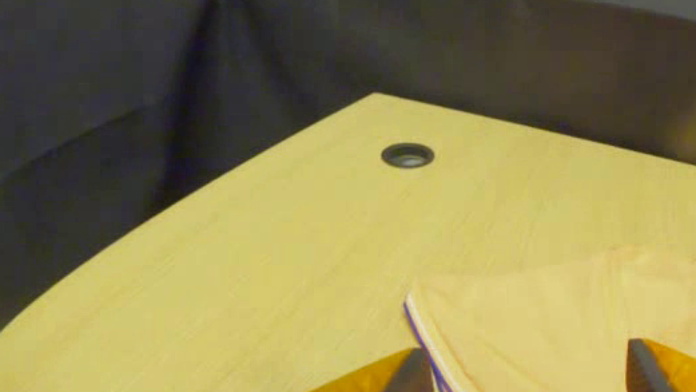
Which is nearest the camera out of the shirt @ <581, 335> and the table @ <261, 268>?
the shirt
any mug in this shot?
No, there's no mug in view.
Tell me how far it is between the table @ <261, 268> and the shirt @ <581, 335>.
21.6 cm
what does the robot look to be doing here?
It looks like it's handling a piece of cloth, maybe to fold or flatten it.
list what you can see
A light wood tabletop with a round dark-rimmed hole, a pale peach cloth with a striped edge, dark fabric behind, and orange and grey gripper fingers.
